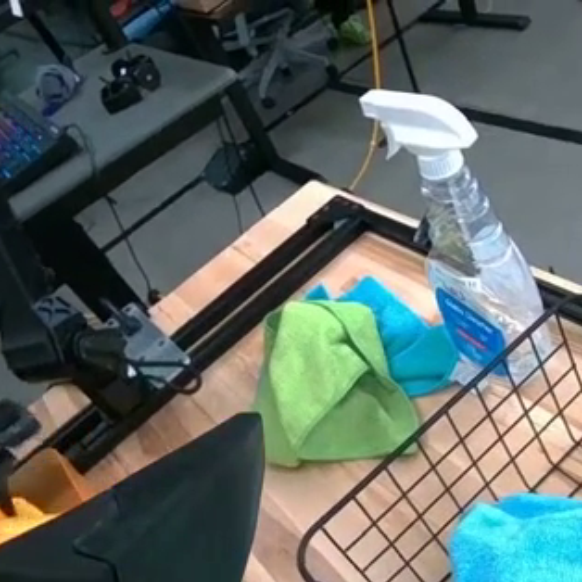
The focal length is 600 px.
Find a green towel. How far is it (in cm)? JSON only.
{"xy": [338, 410], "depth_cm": 57.2}
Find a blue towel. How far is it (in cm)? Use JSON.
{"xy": [419, 351], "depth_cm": 60.8}
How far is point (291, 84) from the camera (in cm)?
338.3
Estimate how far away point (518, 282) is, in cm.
48.6
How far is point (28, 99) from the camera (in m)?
1.177
